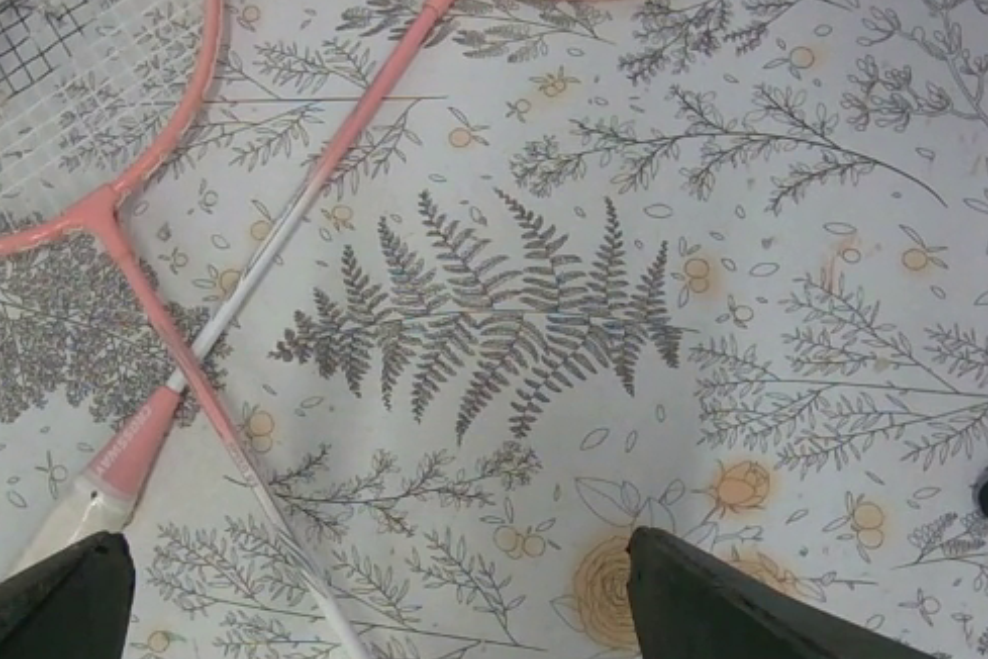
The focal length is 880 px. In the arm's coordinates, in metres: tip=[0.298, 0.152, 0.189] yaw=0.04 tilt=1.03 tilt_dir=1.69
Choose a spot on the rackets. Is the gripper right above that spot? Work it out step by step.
Rackets: at (128, 449)
Spot straight below the gripper: (453, 566)
Offset right in the image ~ -0.122 m
Offset up in the image ~ 0.045 m
Image right, in the arm's axes = (cos(yaw), sin(yaw)) = (cos(0.04), sin(0.04)) = (0.999, 0.040)
Image up, in the arm's axes = (-sin(yaw), cos(yaw)) = (-0.040, 0.999)
Move = offset right * image right + offset up * image up = -0.122 * (0.999, 0.040) + 0.045 * (-0.040, 0.999) = (-0.124, 0.040) m
New position = tip + move = (0.298, 0.152) + (-0.124, 0.040) = (0.174, 0.192) m
Distance to move = sqrt((-0.124)**2 + 0.040**2) = 0.130 m
Lined up (within 0.02 m)? 0.130 >= 0.02, so no
